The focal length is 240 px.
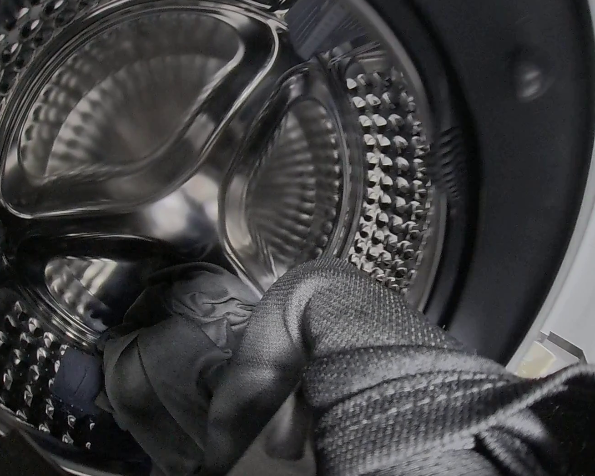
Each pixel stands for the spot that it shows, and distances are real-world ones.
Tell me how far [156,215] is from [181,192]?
0.040 m

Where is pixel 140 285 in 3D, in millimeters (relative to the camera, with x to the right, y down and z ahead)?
(-200, 57, 271)

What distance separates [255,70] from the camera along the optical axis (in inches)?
9.78

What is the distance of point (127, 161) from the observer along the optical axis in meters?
0.216

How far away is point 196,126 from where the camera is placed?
232mm

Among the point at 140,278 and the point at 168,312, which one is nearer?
the point at 168,312

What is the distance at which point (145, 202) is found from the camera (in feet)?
0.785

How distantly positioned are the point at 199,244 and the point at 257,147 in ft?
0.436

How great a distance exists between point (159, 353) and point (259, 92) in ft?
0.936

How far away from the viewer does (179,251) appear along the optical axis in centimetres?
27.2

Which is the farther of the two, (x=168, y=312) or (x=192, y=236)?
(x=192, y=236)

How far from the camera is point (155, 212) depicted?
0.249 meters

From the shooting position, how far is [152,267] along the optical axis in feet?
0.891

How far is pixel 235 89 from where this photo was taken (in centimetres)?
24.1

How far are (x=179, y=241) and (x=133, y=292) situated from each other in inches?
3.83

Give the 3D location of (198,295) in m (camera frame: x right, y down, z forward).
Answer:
(-0.100, 0.056, 0.228)
